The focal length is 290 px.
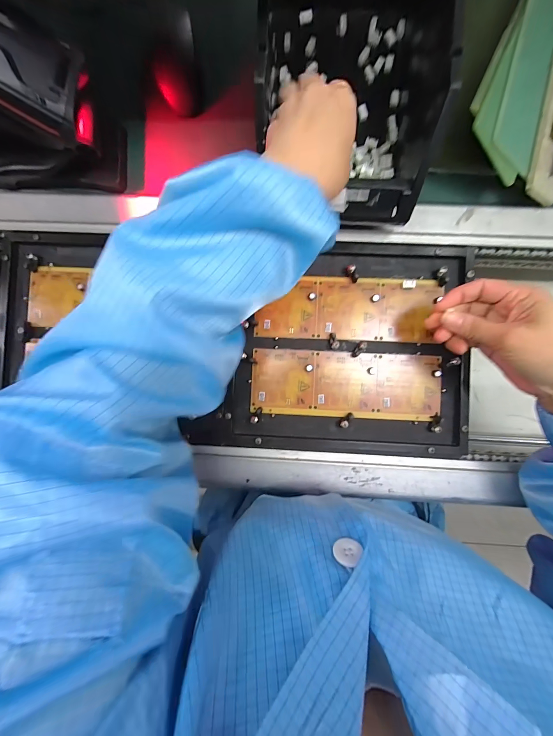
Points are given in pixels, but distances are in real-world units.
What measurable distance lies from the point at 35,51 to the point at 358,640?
0.439 m

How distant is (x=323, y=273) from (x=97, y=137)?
0.268 m

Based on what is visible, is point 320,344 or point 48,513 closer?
point 48,513

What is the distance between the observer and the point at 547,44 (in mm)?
278

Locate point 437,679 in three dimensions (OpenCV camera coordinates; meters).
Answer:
(0.075, 0.145, 0.136)

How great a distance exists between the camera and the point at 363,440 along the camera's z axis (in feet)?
1.083

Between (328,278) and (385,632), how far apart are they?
0.997 ft

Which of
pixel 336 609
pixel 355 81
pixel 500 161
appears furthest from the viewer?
pixel 355 81

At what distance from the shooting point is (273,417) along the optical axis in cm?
33.5

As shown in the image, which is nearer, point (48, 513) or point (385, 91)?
point (48, 513)

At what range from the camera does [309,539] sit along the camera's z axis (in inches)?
7.92

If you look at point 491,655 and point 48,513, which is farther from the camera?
point 491,655

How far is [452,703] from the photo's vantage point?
132 millimetres

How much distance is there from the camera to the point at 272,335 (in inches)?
13.28

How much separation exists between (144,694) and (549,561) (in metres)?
0.351

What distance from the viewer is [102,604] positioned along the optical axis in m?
0.135

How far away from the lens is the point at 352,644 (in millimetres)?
141

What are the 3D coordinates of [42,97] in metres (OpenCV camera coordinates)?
(-0.182, -0.211, 0.227)

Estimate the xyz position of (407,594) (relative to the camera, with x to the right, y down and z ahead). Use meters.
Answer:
(0.086, 0.149, 0.191)

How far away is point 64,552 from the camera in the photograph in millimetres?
140

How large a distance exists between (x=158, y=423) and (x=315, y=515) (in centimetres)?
15.7

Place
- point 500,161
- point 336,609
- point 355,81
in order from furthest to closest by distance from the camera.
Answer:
1. point 355,81
2. point 500,161
3. point 336,609

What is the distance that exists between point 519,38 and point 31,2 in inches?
19.58
